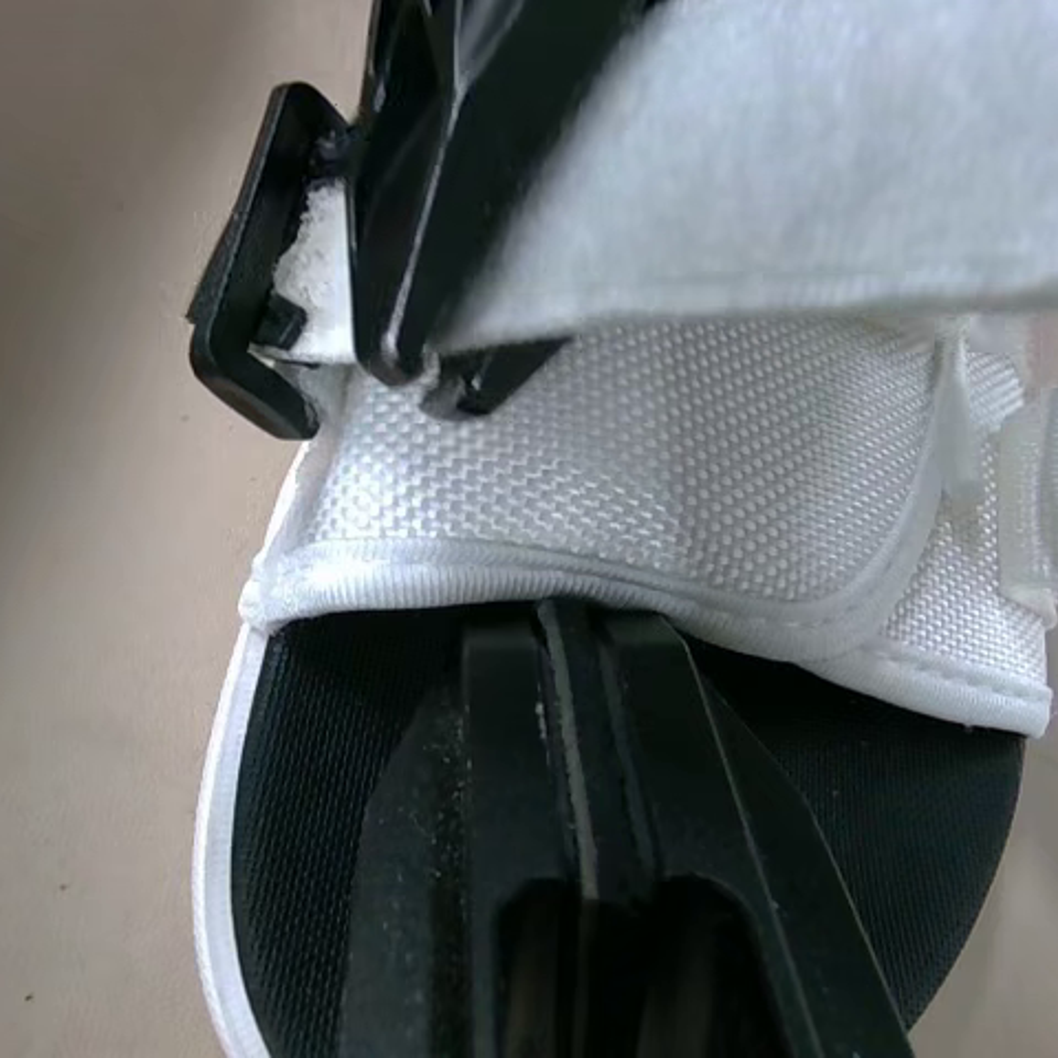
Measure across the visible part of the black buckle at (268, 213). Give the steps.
Actual size ≈ 3.2 cm
Edge pixels: (248, 418), (281, 87)
Apparent size = √((281 - 248)² + (418 - 87)²) = 333 px
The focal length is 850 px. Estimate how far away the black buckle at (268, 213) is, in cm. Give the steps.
Distance = focal length × actual size / apparent size = 850 × 3.2 / 333 = 8.2 cm
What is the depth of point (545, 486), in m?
0.083
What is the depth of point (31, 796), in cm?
9.9
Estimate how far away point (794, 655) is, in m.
0.096
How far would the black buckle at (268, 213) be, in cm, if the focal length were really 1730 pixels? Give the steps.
Distance = focal length × actual size / apparent size = 1730 × 3.2 / 333 = 16.6 cm
